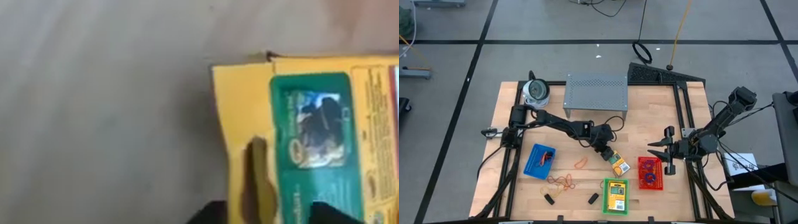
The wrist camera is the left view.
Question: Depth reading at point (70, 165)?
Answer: 9.6 cm

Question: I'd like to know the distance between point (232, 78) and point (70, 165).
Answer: 3.9 cm

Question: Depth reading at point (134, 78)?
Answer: 10.5 cm

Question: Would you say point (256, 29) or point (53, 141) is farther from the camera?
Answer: Point (256, 29)

